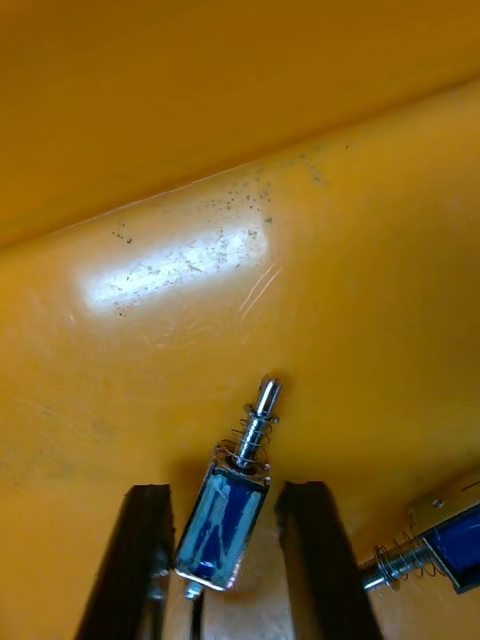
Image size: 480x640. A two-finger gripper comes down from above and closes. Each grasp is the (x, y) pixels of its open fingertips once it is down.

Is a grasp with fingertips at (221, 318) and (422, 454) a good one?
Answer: No

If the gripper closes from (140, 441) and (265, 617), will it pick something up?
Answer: Yes

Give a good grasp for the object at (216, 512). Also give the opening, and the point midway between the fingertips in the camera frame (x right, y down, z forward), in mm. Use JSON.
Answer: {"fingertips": [[176, 434], [299, 553]], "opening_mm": 45, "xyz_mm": [2, 49, 104]}

